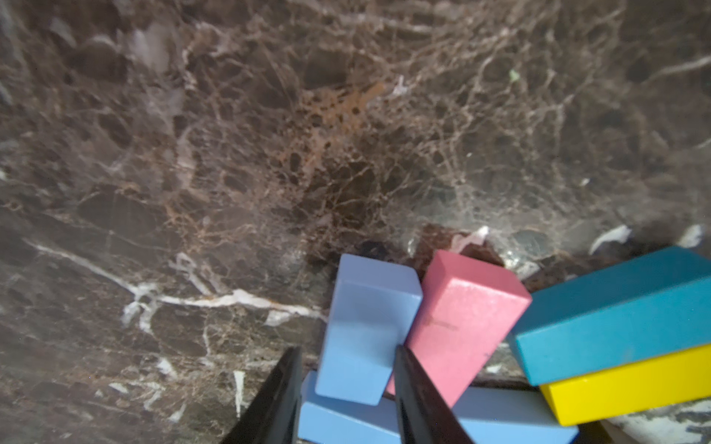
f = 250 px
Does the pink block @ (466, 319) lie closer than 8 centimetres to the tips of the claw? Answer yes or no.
yes
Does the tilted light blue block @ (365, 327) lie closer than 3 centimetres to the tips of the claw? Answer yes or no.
yes
